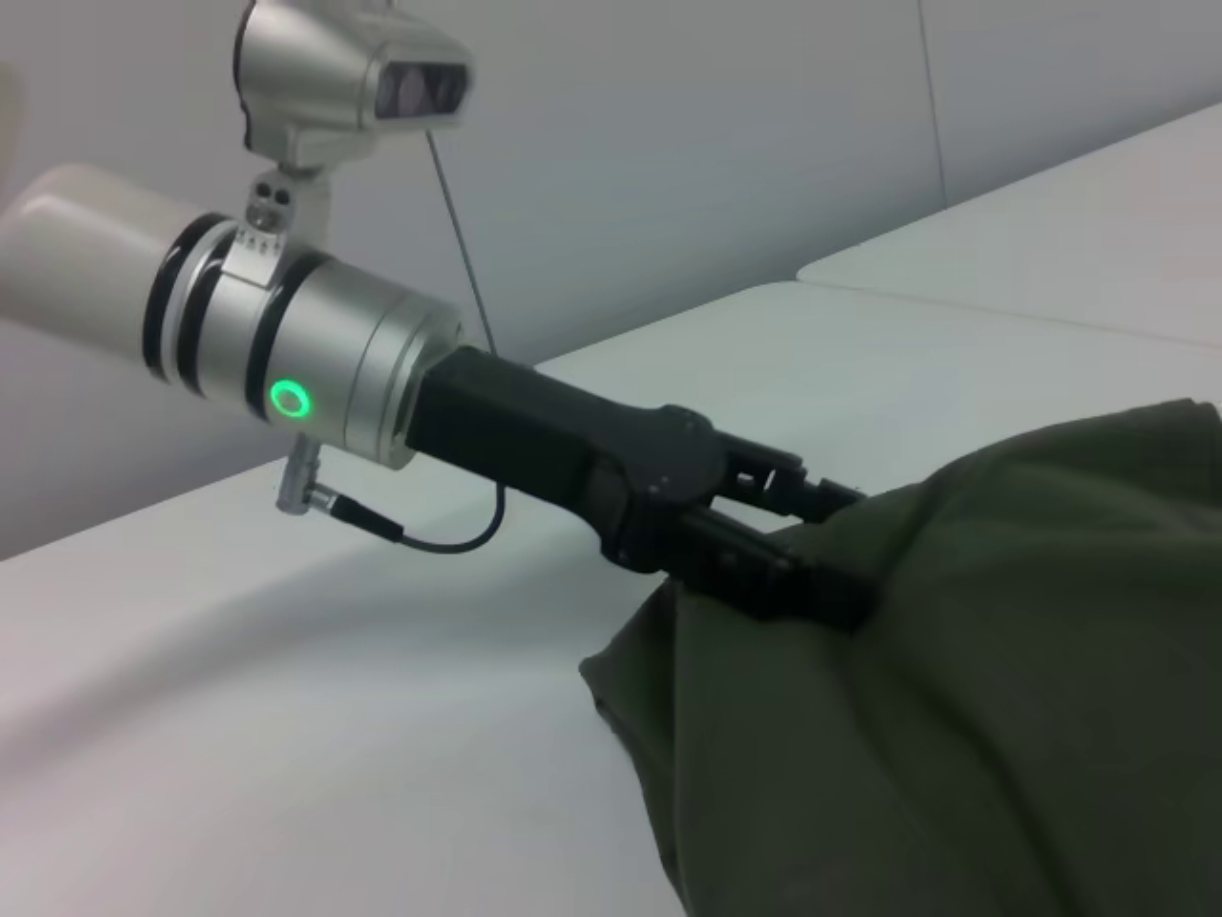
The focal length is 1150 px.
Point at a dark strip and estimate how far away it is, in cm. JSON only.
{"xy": [308, 262], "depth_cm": 37.5}
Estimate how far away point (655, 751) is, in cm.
33.3
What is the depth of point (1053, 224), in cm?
77.4
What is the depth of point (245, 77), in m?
0.336
